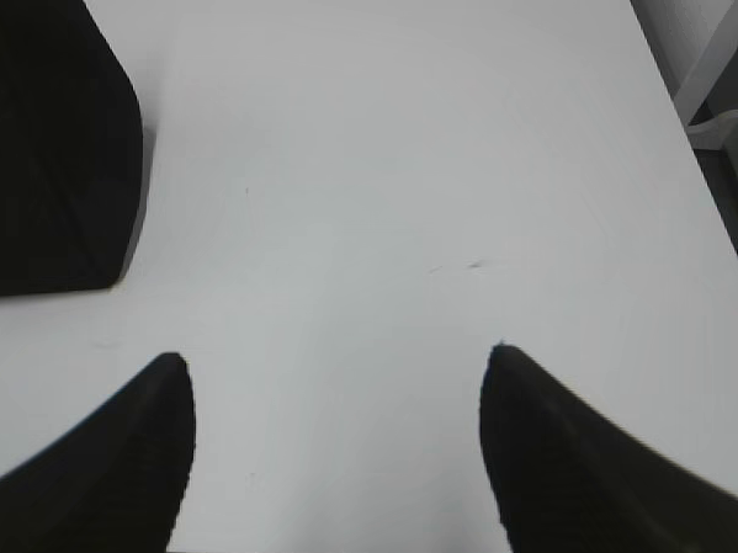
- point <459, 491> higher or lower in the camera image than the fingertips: lower
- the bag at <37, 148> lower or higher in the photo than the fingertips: higher
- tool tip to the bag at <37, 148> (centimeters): 27.7
